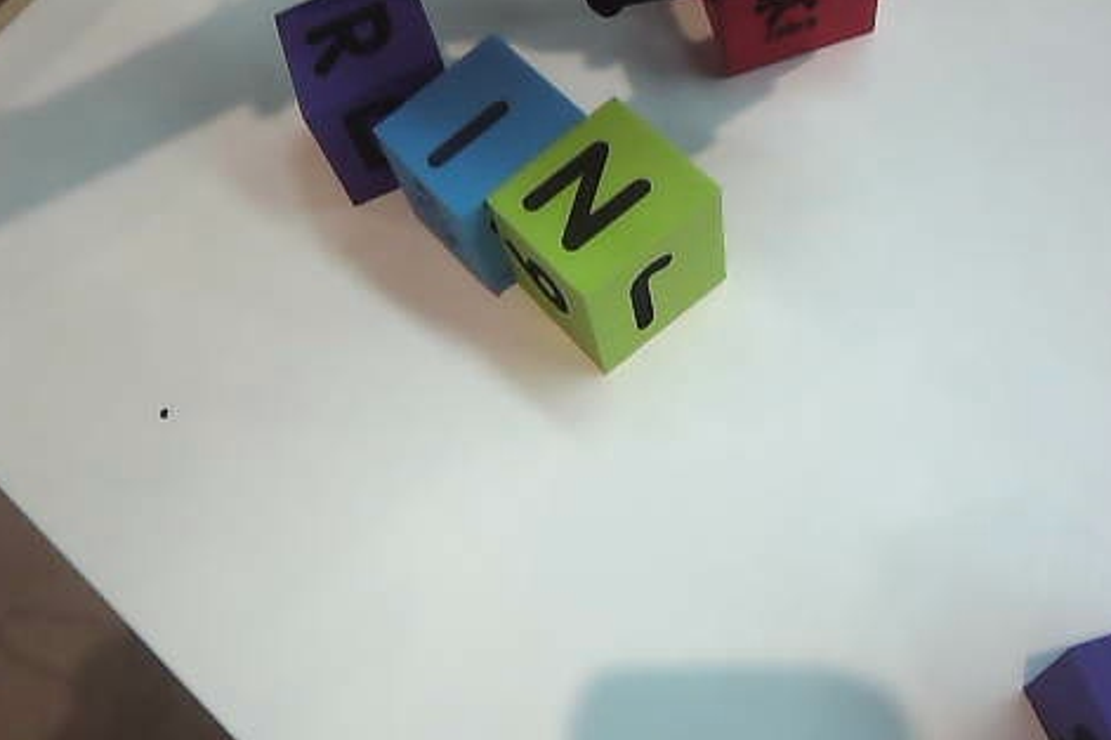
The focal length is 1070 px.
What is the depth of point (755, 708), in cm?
30.5
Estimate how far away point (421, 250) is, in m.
0.390
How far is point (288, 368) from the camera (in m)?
0.389
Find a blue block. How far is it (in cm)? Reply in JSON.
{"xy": [489, 114], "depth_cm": 34.0}
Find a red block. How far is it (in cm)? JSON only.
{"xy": [826, 8], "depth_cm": 35.6}
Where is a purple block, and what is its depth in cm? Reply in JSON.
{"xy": [359, 43], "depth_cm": 36.3}
